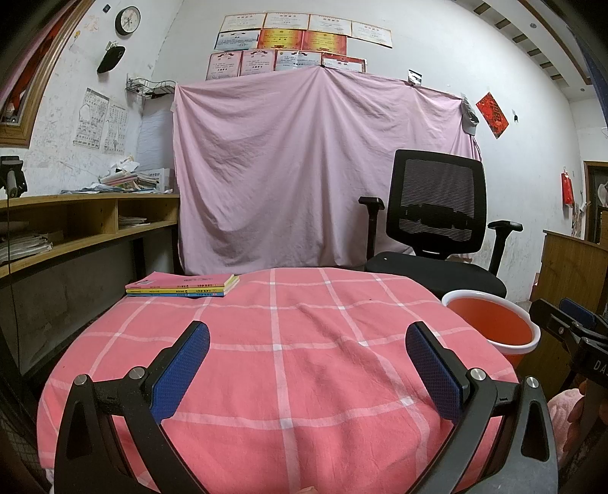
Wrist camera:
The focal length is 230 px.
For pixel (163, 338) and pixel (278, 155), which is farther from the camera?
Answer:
pixel (278, 155)
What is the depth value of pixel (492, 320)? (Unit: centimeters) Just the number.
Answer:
46.9
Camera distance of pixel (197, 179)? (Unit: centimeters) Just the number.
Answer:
106.8
